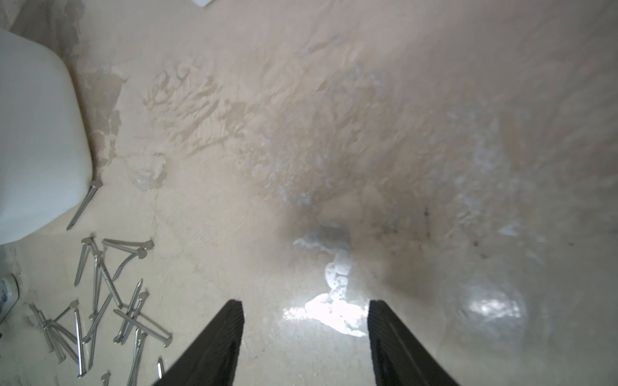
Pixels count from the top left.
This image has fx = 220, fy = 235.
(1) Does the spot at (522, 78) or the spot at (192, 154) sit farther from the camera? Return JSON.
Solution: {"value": "spot at (192, 154)"}
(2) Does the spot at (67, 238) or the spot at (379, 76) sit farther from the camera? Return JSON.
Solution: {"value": "spot at (67, 238)"}
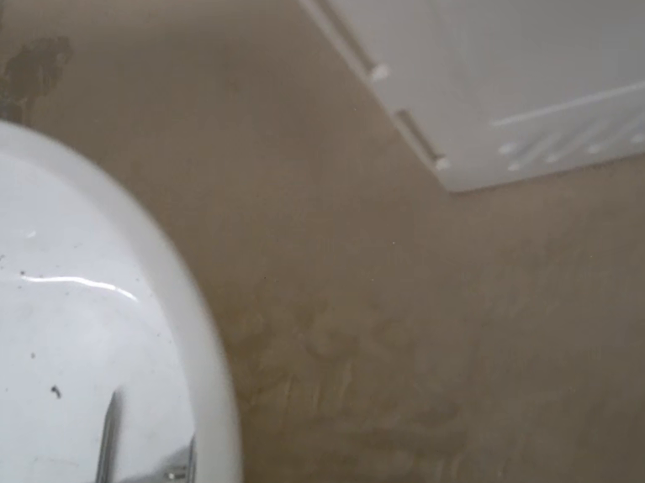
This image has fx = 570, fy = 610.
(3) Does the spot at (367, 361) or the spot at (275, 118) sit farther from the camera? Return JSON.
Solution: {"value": "spot at (275, 118)"}
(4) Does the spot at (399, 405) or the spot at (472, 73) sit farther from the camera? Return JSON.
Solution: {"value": "spot at (399, 405)"}
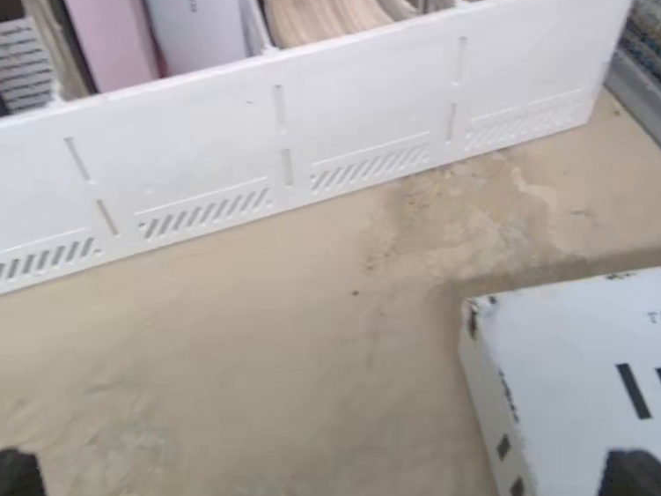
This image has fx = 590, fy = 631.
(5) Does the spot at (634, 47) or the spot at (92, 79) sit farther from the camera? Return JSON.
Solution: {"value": "spot at (634, 47)"}
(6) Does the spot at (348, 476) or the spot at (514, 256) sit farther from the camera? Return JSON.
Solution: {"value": "spot at (514, 256)"}
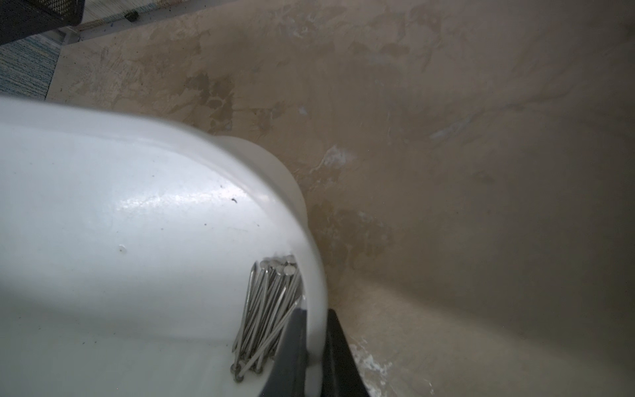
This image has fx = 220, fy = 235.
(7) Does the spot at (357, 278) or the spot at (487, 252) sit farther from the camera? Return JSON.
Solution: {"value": "spot at (357, 278)"}
